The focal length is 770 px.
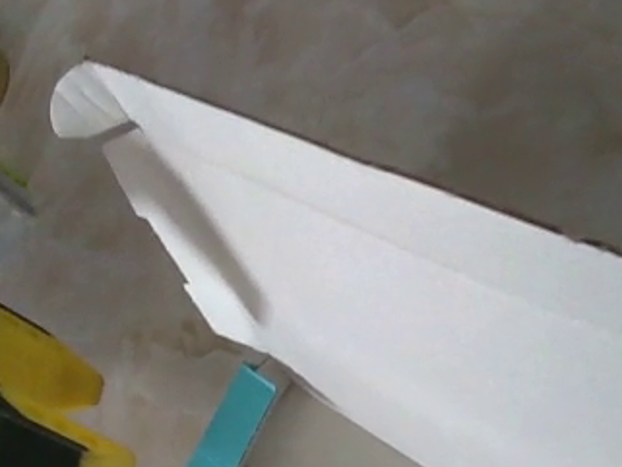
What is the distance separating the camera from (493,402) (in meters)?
0.209

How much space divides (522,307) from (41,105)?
469 millimetres

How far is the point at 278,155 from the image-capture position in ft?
0.629

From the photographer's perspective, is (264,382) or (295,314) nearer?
(295,314)

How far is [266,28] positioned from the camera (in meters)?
0.456

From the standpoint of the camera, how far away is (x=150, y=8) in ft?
1.728

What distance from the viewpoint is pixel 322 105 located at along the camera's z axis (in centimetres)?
41.0

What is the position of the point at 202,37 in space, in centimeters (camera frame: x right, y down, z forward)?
(-6.6, -12.0, 48.5)

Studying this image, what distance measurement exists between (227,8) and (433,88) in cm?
16.8

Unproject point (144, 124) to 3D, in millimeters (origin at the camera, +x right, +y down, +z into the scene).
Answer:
(-50, -33, 240)

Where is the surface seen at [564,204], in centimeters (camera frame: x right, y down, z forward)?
(10.7, -1.2, 31.5)

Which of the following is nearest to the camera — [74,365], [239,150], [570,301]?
[570,301]

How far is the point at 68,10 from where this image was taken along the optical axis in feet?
1.904

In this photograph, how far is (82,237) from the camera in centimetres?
47.8

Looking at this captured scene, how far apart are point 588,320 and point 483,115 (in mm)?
221

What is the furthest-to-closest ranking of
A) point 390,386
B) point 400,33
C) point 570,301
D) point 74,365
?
1. point 400,33
2. point 74,365
3. point 390,386
4. point 570,301

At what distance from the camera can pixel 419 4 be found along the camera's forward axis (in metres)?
0.400

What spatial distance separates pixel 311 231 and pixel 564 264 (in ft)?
0.290

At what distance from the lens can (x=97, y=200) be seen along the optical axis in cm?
48.3

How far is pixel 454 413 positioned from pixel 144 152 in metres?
0.131

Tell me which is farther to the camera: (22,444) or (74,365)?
(74,365)

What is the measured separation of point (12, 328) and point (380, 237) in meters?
0.215

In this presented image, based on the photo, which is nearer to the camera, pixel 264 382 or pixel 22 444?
pixel 22 444
